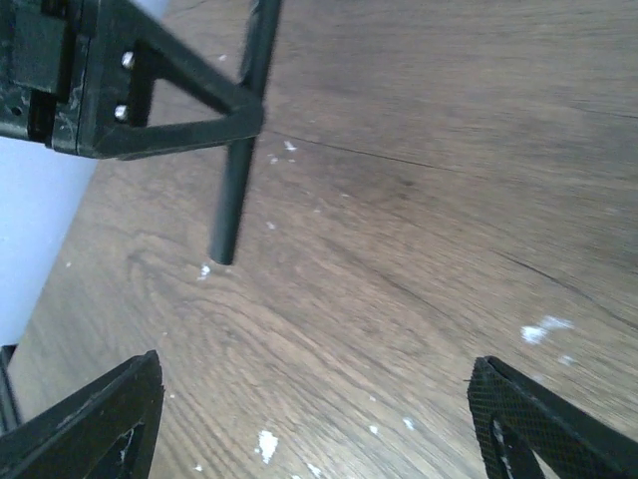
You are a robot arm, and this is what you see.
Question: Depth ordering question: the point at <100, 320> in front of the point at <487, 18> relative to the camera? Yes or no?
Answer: No.

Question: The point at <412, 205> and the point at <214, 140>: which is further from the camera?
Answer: The point at <412, 205>.

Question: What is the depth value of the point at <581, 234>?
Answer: 19.3 centimeters.

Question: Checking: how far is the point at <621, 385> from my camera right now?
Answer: 17.0 centimeters.

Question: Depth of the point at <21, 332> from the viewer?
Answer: 64.7 centimeters.

